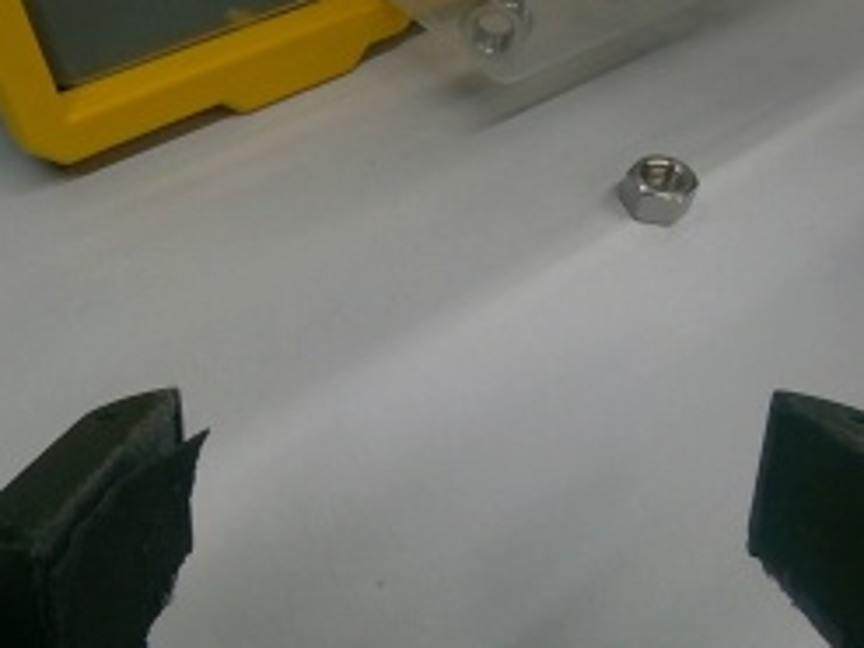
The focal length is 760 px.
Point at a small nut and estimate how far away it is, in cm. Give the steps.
Pixel: (659, 183)
Opposite edges: (632, 216), (684, 164)
Span in pixels = √((684 − 632)² + (216 − 164)²) = 74 px
True span ≈ 2.5 cm
Distance from the camera = focal length × true span ÷ span in pixels = 760 × 2.5 ÷ 74 = 25.7 cm
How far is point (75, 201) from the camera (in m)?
0.263
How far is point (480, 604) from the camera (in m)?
0.184
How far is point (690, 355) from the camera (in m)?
0.228
